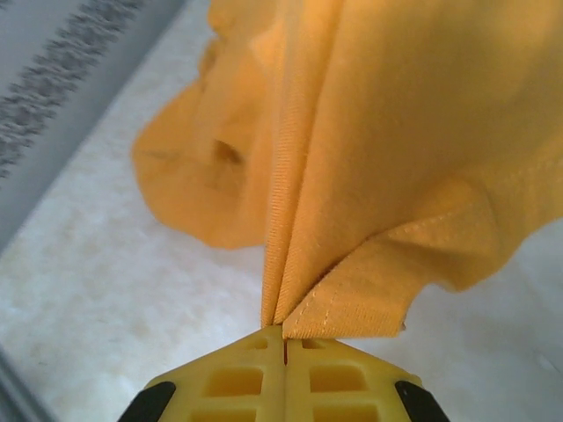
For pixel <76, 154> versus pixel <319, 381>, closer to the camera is pixel <319, 381>.
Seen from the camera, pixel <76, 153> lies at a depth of 552 millimeters.
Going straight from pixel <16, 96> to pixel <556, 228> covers 681 millimeters.
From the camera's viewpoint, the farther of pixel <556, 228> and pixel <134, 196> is pixel <134, 196>.
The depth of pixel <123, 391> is 284 millimeters.
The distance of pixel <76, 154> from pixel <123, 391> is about 414 millimeters.
